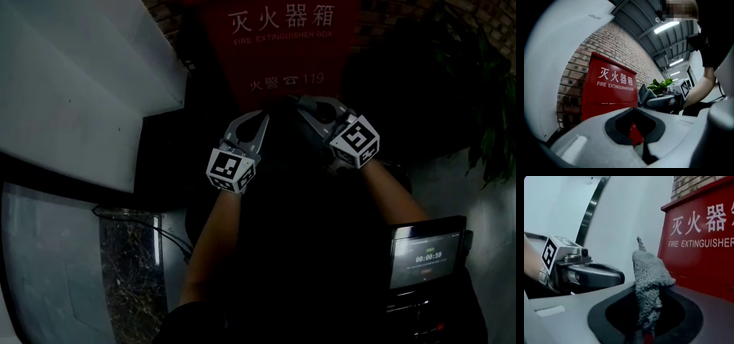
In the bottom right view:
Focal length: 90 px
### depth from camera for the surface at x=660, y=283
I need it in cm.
The depth of the surface at x=660, y=283 is 8.8 cm.

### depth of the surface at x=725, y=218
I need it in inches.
The surface at x=725, y=218 is at a depth of 4.3 in.

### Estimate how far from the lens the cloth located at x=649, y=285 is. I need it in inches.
Seen from the camera, the cloth located at x=649, y=285 lies at a depth of 3.4 in.

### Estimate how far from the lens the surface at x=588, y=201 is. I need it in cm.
In this image, the depth of the surface at x=588, y=201 is roughly 273.1 cm.

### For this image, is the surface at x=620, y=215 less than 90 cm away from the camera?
yes

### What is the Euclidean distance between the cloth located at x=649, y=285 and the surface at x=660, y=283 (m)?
distance from the cloth located at x=649, y=285 to the surface at x=660, y=283 is roughly 0.011 m

